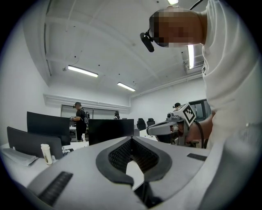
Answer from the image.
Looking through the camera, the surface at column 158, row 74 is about 3.10 meters away.
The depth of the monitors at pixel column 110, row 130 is 0.66 meters.
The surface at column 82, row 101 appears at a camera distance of 2.67 meters.
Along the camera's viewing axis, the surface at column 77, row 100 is 2.47 meters out.
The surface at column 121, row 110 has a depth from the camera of 4.55 meters.
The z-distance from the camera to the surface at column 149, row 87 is 3.96 meters.
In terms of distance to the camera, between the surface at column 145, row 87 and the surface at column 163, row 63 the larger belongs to the surface at column 145, row 87.
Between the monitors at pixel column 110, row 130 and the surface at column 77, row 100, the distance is 3.07 meters.
